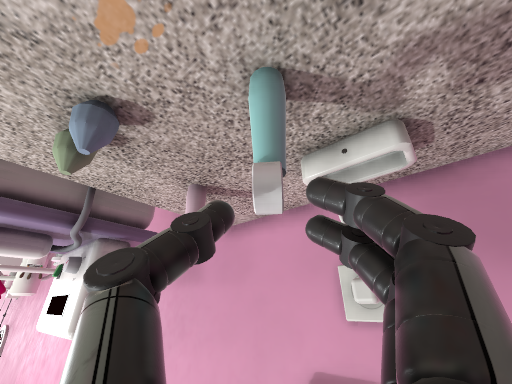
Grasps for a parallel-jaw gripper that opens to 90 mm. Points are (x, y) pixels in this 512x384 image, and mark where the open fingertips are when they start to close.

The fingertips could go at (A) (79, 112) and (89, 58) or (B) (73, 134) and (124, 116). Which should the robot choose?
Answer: B

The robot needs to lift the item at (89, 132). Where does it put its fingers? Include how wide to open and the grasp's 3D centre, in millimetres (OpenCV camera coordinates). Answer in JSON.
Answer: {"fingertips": [[60, 114], [123, 130]], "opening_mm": 53, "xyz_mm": [-161, -68, 224]}

